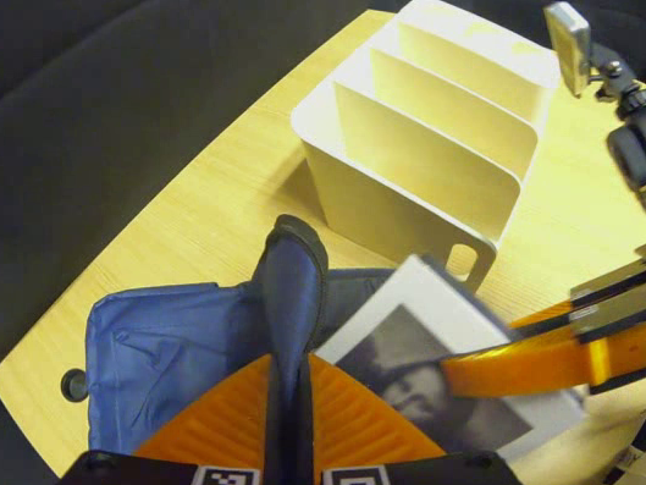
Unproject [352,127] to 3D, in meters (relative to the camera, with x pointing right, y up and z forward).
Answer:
(0.036, 0.150, 0.434)

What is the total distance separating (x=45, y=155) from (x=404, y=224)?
37.8 centimetres

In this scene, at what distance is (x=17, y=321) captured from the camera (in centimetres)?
41.2

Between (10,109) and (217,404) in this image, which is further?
(10,109)

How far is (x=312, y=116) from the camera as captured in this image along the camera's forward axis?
0.378 m

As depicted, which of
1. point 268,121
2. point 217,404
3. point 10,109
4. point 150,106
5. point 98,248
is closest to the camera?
point 217,404

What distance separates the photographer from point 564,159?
510 millimetres

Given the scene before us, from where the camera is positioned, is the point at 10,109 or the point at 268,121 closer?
the point at 10,109

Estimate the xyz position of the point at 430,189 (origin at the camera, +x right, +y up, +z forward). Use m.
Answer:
(0.132, 0.070, 0.460)

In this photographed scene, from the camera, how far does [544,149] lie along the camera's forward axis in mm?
523

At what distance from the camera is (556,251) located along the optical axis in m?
0.449

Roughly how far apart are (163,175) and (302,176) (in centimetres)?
20.5

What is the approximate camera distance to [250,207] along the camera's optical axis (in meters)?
0.537

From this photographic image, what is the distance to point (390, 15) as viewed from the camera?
29.18 inches

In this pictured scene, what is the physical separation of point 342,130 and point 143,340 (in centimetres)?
34.3

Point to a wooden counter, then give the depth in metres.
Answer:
(228, 196), 0.547 metres

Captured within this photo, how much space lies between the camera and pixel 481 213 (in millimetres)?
436

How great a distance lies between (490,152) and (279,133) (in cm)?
32.4
